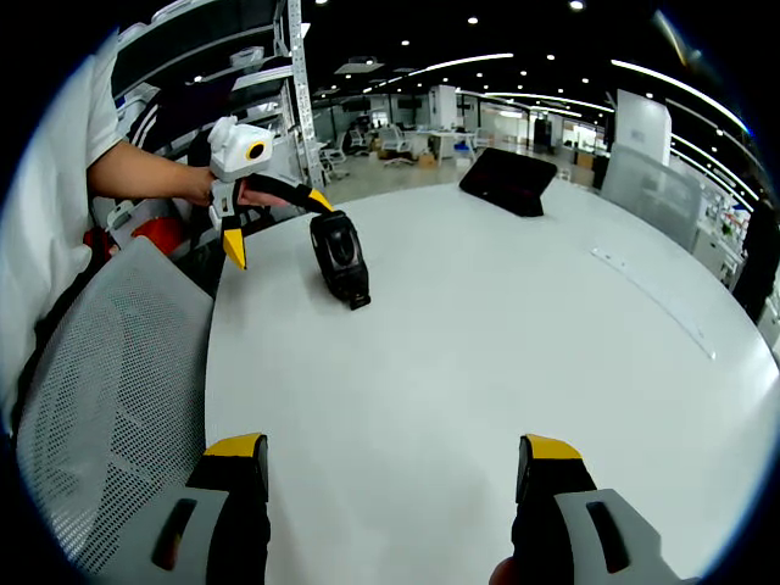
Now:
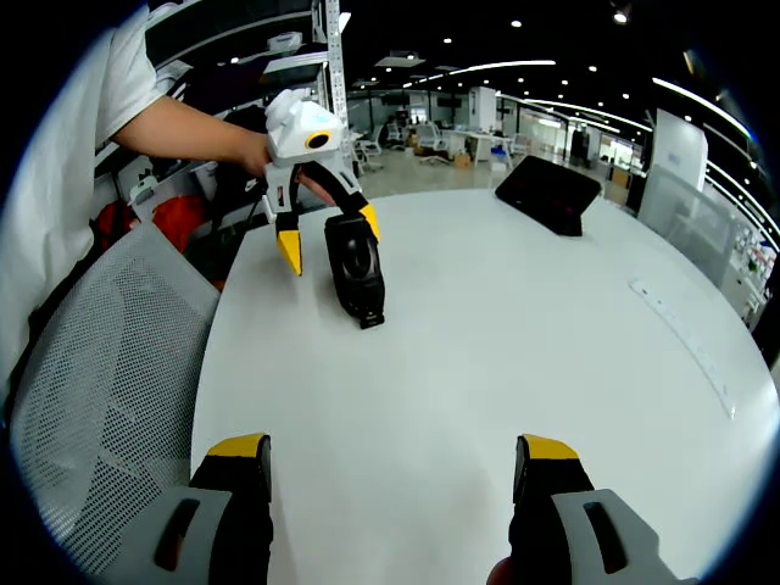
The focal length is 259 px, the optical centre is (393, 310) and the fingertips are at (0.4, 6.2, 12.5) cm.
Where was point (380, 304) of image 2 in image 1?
[366, 286]
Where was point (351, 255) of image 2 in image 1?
[337, 245]
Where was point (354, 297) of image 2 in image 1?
[342, 283]
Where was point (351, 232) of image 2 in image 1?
[335, 226]
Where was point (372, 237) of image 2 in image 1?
[353, 229]
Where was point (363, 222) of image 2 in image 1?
[344, 217]
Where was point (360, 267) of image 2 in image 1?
[345, 256]
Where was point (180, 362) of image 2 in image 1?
[184, 366]
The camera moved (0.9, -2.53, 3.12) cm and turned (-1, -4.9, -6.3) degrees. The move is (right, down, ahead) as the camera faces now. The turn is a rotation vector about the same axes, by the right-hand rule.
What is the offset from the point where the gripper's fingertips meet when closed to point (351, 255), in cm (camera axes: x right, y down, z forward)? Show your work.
Match in image 1: (337, 245)
Lens distortion: small
With the camera's turn undone = (337, 245) rotated by (1, 4.9, 6.3) degrees = (367, 237)
Shift in y = 237 - 255 = -18 px
Pixels from centre = 237 - 310 = -73 px
Depth = (focal length * move down - pixels from centre * move ahead) / shift = (259 * (-2.53) - (-73) * 3.12) / (-18) = (-655.27 - (-227.76)) / (-18) = -427.51 / (-18) = 23.8 cm
Right of the camera = (x - centre x) * depth / focal length = (351 - 393) * 23.8 / 259 = -3.9 cm
Down from the camera = (y - centre y) * depth / focal length = (255 - 310) * 23.8 / 259 = -5.1 cm
Offset = (right, down, depth) - fingertips = (-3.9, -5.1, 23.8) - (0.4, 6.2, 12.5) = (-4.3, -11.3, 11.3) cm
Is that point where the fingertips would close? no
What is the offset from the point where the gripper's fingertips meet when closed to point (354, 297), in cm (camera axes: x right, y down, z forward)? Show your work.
Match in image 1: (342, 283)
Lens distortion: small
With the camera's turn undone = (342, 283) rotated by (1, 4.9, 6.3) degrees = (368, 275)
Shift in y = 275 - 297 = -22 px
Pixels from centre = 275 - 310 = -35 px
Depth = (focal length * move down - pixels from centre * move ahead) / shift = (259 * (-2.53) - (-35) * 3.12) / (-22) = (-655.27 - (-109.2)) / (-22) = -546.07 / (-22) = 24.8 cm
Right of the camera = (x - centre x) * depth / focal length = (354 - 393) * 24.8 / 259 = -3.7 cm
Down from the camera = (y - centre y) * depth / focal length = (297 - 310) * 24.8 / 259 = -1.2 cm
Offset = (right, down, depth) - fingertips = (-3.7, -1.2, 24.8) - (0.4, 6.2, 12.5) = (-4.1, -7.4, 12.3) cm
Is that point where the fingertips would close? no
